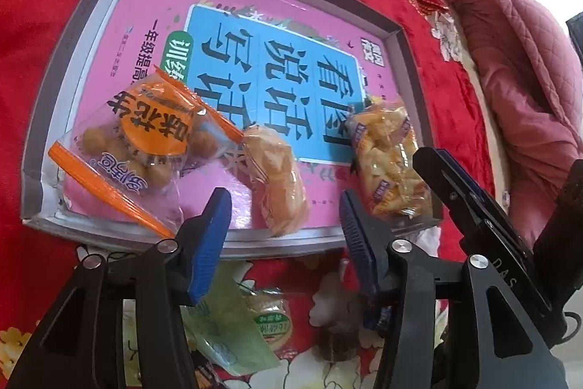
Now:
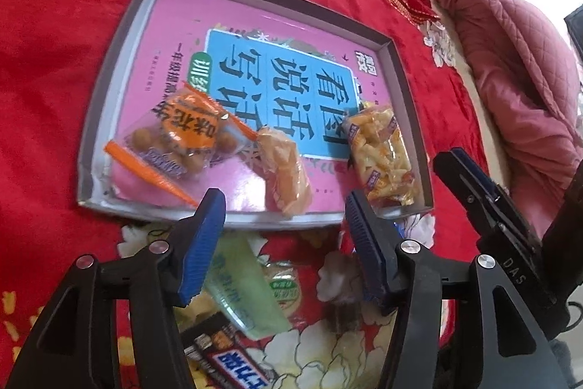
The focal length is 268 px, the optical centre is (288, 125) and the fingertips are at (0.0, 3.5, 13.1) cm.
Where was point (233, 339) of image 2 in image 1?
[211, 379]
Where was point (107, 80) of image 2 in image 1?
[65, 63]
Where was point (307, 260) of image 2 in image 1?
[300, 287]
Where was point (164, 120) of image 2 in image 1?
[122, 117]
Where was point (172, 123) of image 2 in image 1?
[132, 121]
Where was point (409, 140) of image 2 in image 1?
[419, 142]
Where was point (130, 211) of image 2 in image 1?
[90, 226]
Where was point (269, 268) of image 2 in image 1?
[254, 297]
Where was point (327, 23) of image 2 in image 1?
[331, 4]
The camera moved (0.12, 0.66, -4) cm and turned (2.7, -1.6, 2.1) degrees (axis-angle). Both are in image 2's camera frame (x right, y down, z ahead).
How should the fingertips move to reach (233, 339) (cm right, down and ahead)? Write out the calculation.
In image 1: (211, 379)
Lens distortion: too large to triangulate
Depth by eye: about 12.0 cm
Right of the camera: about -3.3 cm
Down from the camera: about 12.7 cm
Offset = (right, down, depth) - fingertips = (-3.3, 12.7, 12.0) - (0.0, 3.5, 13.1) = (-3.3, 9.2, -1.1) cm
Between the fingers? no
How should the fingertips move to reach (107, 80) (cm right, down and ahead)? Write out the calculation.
In image 1: (65, 63)
Lens distortion: too large to triangulate
Depth by eye: about 15.1 cm
Right of the camera: about -12.3 cm
Down from the camera: about -3.0 cm
Offset = (right, down, depth) - fingertips = (-12.3, -3.0, 15.1) - (0.0, 3.5, 13.1) = (-12.3, -6.5, 2.0) cm
Between the fingers? no
